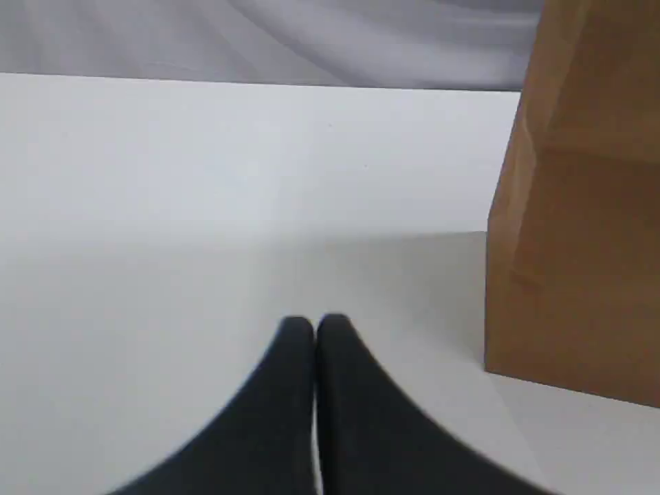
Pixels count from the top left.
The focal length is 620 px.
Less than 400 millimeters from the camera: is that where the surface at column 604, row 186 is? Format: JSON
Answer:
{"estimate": true}
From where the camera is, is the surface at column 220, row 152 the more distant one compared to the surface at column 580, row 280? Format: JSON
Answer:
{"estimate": true}
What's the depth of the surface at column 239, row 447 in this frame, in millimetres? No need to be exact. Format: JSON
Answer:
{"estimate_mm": 72}
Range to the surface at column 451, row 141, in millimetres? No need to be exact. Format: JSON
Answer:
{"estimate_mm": 557}
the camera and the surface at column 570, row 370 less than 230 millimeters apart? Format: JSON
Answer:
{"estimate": false}
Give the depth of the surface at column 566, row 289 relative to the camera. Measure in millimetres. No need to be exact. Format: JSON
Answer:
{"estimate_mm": 298}
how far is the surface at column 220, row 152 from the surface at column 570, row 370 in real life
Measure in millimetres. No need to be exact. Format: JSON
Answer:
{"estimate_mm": 327}
